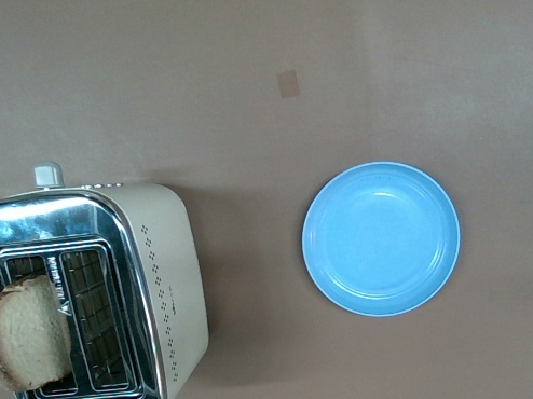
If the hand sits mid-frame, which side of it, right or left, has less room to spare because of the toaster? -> Left.
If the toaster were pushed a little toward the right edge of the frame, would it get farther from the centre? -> No.
